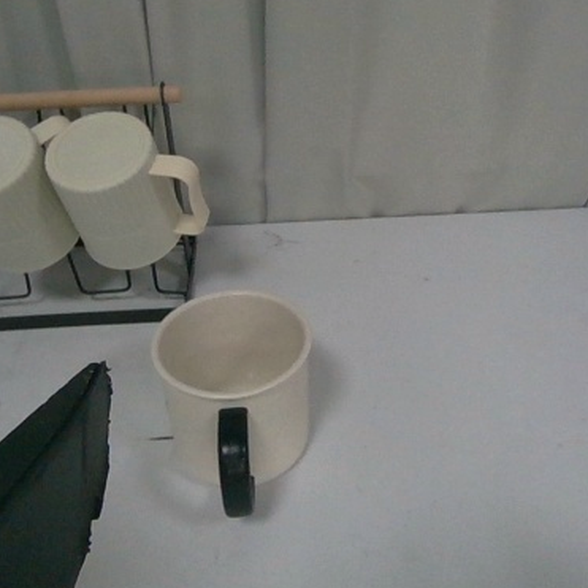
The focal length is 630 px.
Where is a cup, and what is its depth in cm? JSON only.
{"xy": [232, 351], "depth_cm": 43.3}
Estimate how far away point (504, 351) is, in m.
0.478
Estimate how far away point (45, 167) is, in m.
0.431
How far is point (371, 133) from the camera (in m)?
0.583
